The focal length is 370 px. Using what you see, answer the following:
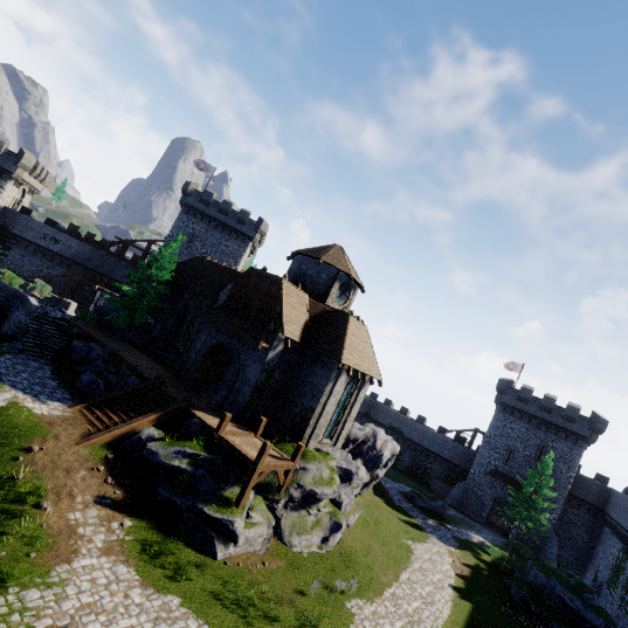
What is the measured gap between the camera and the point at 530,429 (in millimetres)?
43778

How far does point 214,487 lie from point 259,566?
402 centimetres

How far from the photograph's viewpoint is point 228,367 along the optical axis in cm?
2780

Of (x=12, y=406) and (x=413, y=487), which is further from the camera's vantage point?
(x=413, y=487)

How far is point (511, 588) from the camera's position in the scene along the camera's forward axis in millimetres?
26588

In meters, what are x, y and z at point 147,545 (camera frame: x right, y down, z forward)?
(-6.57, 9.22, 14.94)

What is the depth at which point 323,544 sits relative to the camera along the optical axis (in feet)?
66.6

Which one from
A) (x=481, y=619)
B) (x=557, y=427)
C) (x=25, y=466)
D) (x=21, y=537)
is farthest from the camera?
(x=557, y=427)

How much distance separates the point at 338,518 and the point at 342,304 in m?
14.7

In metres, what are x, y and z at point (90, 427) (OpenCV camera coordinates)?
(-10.70, 5.48, 18.34)

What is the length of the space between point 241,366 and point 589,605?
28.1 m

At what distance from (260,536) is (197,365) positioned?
37.1ft

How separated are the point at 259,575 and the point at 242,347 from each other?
474 inches

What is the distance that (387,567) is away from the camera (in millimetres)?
21693

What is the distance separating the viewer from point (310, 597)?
1620 cm

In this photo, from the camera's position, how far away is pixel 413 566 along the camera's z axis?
77.1ft

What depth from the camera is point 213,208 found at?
5039cm

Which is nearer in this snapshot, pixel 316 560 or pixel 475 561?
pixel 316 560

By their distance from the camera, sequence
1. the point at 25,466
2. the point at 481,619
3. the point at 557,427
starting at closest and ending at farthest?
the point at 25,466, the point at 481,619, the point at 557,427

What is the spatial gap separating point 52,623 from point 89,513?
15.4ft

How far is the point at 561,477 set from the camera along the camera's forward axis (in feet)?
134

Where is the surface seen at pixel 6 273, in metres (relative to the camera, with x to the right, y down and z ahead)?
(-23.16, -3.04, 29.39)

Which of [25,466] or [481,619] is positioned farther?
[481,619]
